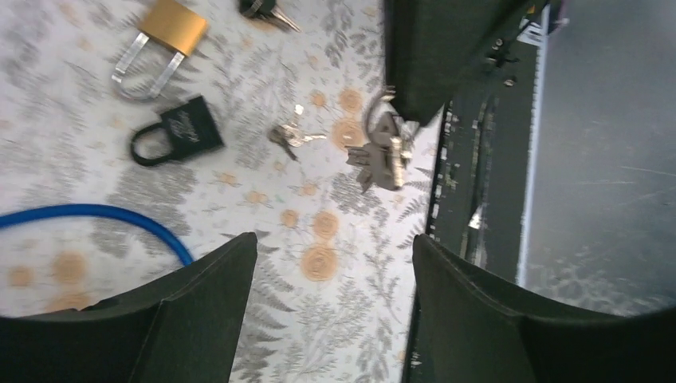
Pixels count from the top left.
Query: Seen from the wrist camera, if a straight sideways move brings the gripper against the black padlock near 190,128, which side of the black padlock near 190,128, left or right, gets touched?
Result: Right
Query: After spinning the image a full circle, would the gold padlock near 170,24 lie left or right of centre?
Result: Left
